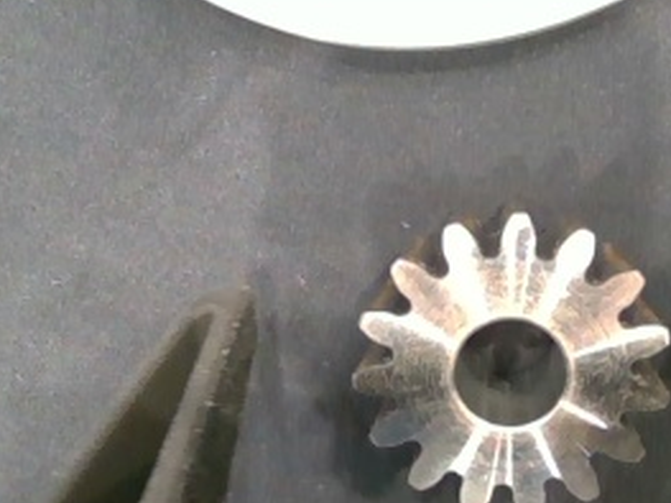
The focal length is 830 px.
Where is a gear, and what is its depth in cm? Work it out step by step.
Location: (511, 379)
Edges: (502, 486), (524, 214)
Size in the image = sqrt((524 - 502)^2 + (486 - 214)^2) = 273 px
Actual size ≈ 3.8 cm
Distance from the camera = focal length * actual size / size in the image = 830 * 3.8 / 273 = 11.6 cm
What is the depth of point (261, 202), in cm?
13.2
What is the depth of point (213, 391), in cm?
9.5
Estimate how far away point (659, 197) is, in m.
0.126
